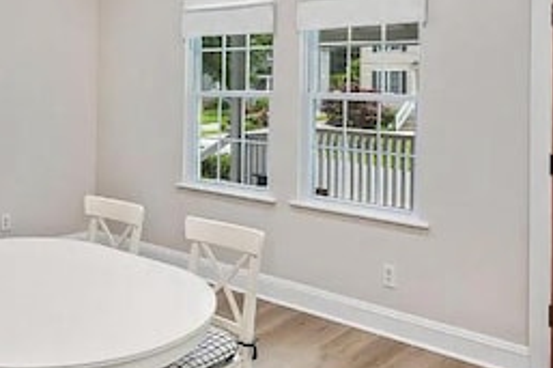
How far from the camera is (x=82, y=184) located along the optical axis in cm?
567

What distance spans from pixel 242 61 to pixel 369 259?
1.67 m

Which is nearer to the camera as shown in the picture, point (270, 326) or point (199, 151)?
point (270, 326)

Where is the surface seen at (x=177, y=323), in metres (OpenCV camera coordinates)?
(-0.32, 0.43, 2.17)

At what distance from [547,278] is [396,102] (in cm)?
124

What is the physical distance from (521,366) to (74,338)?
2.60 metres

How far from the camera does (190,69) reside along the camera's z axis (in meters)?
5.13

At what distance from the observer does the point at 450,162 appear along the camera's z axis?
391 centimetres

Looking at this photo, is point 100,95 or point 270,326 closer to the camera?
point 270,326

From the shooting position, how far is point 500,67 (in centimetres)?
369

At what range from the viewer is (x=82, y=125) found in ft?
18.3

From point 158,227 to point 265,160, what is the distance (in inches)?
46.0

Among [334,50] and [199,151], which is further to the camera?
[199,151]

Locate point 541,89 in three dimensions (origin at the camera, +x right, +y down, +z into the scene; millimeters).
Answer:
(1306, -494, 3562)

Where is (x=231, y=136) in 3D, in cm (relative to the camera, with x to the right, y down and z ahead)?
(-35, -37, 505)

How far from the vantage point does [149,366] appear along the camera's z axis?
2.00 meters

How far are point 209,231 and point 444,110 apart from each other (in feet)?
5.44

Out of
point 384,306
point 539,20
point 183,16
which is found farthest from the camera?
point 183,16

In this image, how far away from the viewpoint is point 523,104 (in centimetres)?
364

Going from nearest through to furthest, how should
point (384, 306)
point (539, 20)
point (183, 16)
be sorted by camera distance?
point (539, 20)
point (384, 306)
point (183, 16)

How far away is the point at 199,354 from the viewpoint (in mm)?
2609

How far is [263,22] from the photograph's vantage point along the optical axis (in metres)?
4.57

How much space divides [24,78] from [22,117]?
0.31m
